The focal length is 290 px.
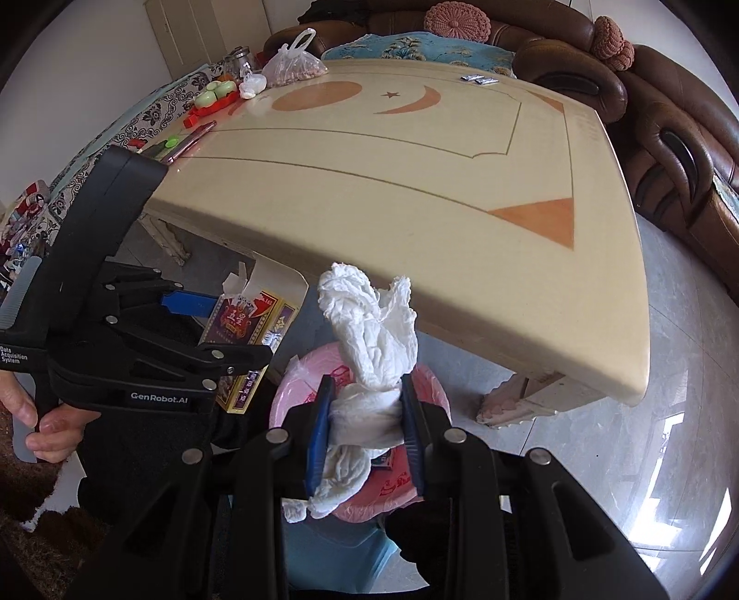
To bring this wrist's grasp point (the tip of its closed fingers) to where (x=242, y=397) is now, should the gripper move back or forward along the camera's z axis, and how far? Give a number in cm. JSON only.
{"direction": "forward", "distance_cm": 4.6}

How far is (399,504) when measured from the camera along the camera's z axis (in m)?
0.307

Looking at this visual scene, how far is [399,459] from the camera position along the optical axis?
49.8 centimetres

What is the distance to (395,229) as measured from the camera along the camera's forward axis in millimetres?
265

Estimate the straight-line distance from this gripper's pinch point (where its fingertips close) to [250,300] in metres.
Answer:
0.112

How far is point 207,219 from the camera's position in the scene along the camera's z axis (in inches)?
13.09

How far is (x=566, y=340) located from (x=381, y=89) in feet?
1.890

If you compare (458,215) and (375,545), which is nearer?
(458,215)

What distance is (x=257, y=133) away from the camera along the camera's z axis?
16.68 inches

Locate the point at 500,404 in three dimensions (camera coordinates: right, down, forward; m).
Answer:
(0.231, 0.159, 0.429)

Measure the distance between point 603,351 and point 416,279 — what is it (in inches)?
7.28

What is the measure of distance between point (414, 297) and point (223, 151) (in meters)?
0.451

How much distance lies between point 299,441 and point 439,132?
42.6 centimetres

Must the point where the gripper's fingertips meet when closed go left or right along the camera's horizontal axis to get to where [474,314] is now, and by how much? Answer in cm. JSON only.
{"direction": "right", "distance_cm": 8.7}

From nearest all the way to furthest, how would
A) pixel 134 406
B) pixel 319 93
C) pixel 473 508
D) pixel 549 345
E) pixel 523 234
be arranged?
pixel 473 508, pixel 134 406, pixel 549 345, pixel 523 234, pixel 319 93

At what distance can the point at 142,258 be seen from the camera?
1.033m

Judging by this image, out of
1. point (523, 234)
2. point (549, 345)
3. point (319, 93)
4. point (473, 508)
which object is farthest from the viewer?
point (319, 93)

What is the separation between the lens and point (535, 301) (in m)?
0.213

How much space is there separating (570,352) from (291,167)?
15.20 inches

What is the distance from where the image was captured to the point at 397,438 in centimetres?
10.3

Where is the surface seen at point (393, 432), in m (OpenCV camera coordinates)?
(0.011, 0.047, 0.102)

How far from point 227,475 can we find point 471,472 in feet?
0.212

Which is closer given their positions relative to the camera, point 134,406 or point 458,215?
point 134,406

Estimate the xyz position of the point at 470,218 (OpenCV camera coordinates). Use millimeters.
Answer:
(105, -94, 262)

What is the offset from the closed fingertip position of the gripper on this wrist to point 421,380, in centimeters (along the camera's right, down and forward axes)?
(8.0, 6.3, 26.9)

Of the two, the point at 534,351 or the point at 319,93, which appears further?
the point at 319,93

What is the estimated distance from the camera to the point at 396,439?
4.05 inches
